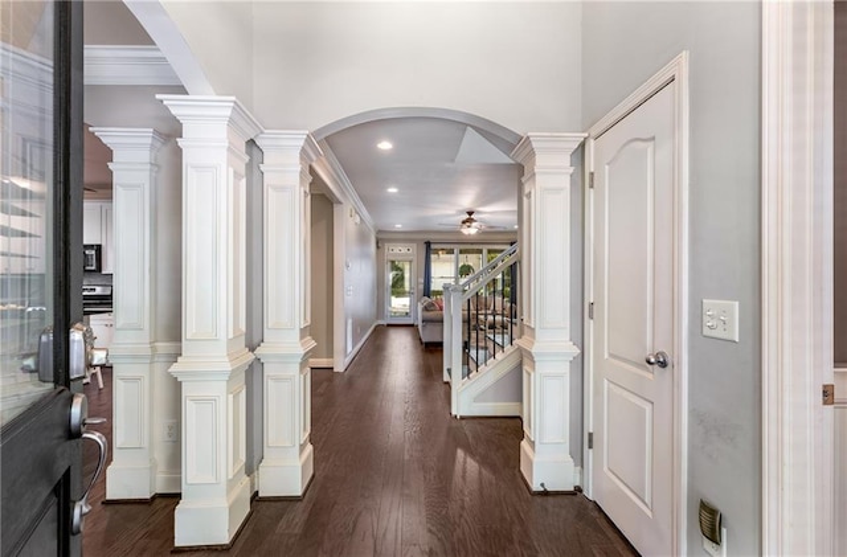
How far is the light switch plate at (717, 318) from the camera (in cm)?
132.4
